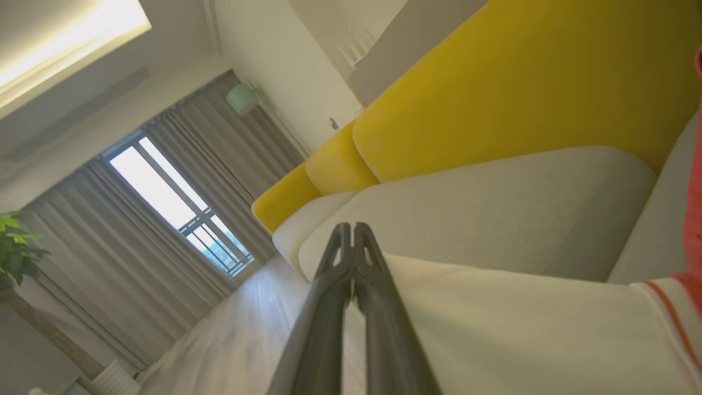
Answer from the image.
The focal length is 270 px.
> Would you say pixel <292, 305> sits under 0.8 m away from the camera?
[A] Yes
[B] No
B
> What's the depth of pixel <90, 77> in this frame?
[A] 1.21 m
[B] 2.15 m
B
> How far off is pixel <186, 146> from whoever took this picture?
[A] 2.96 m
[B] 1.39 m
A
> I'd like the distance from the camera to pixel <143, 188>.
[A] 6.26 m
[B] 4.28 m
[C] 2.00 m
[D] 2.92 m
D
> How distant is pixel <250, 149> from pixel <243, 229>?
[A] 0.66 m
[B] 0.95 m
B
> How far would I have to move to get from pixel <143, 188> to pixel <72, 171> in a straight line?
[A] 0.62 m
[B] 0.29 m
A
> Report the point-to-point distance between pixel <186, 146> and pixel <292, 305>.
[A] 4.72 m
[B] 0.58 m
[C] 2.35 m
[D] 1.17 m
C
